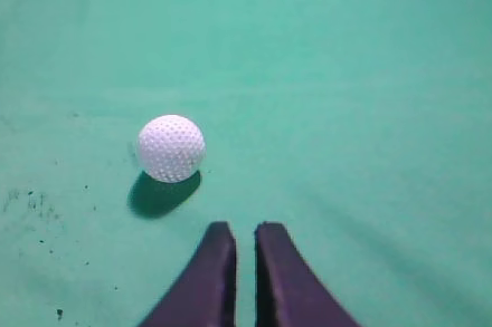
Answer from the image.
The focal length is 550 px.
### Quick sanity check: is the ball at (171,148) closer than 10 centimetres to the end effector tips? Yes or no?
No

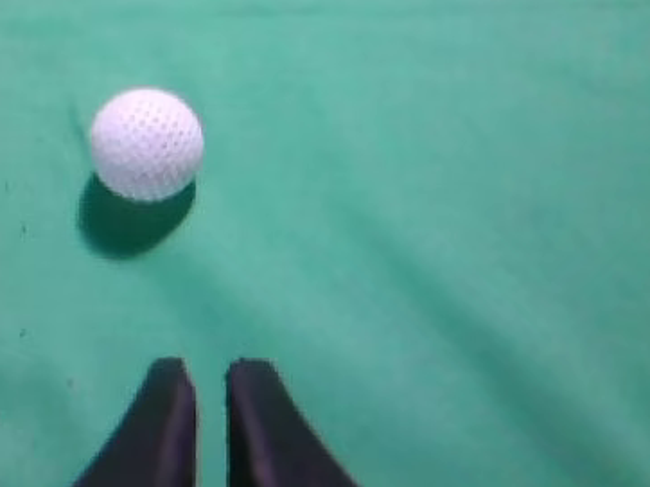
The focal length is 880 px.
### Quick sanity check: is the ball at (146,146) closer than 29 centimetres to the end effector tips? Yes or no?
Yes

